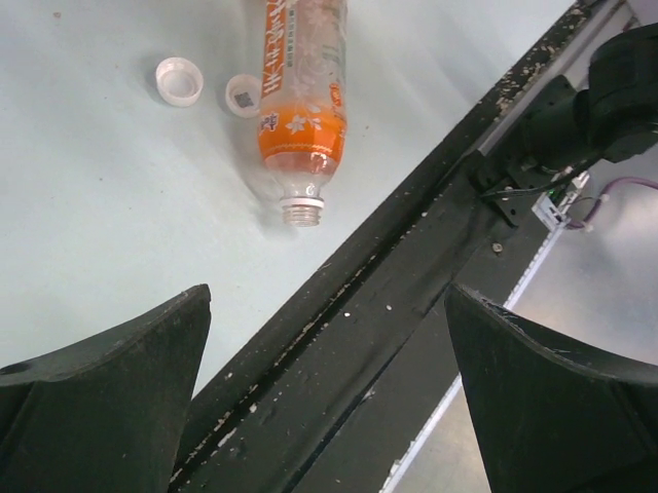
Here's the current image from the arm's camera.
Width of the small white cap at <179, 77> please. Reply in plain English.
My estimate is 3.1 cm.
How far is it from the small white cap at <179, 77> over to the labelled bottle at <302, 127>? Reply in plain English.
That's roughly 10.7 cm.
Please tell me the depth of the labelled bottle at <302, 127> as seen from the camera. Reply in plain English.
26.0 cm or so.
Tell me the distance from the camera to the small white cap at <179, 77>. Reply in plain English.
The depth is 29.0 cm.
